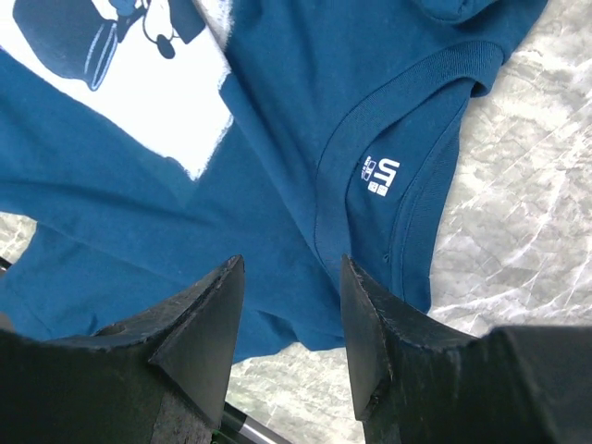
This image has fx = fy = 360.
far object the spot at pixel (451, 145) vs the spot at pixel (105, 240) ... The spot at pixel (105, 240)
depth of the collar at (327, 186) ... 0.229 m
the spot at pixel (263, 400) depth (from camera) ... 0.288 m
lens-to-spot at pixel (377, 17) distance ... 0.199 m
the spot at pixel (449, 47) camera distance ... 0.195 m
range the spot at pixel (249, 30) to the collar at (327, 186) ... 0.104 m
